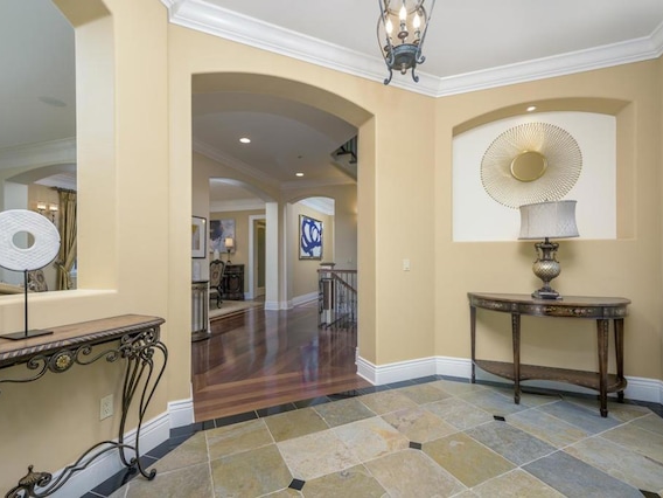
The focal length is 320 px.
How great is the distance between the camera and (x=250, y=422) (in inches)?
92.6

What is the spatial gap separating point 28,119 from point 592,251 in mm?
6881

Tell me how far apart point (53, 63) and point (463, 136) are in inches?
159

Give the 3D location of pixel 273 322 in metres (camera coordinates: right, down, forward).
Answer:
(-1.06, 1.36, 5.96)

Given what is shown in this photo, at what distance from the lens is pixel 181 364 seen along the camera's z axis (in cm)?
231

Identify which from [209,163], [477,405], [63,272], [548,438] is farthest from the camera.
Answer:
[63,272]

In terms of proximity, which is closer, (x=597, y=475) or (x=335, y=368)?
(x=597, y=475)

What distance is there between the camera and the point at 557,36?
251cm

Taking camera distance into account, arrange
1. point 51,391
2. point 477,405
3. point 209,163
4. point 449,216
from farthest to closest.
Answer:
1. point 209,163
2. point 449,216
3. point 477,405
4. point 51,391

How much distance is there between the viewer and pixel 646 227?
100 inches

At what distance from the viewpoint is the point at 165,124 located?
2.18 metres

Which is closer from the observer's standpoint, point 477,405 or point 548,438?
point 548,438

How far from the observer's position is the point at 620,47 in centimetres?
256

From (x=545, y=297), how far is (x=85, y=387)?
3.19m

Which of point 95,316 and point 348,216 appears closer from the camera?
point 95,316

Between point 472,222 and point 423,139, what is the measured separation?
0.99 metres

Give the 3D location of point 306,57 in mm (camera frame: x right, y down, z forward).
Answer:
(-208, -1627, 2722)

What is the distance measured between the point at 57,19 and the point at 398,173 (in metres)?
2.97

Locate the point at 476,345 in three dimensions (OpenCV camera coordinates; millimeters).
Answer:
(1454, 961, 3111)

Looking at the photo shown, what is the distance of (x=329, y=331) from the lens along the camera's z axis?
517cm

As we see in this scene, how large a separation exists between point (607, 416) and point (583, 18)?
9.84 ft

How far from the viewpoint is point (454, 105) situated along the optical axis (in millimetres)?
3176

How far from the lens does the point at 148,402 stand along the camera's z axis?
2.01 metres
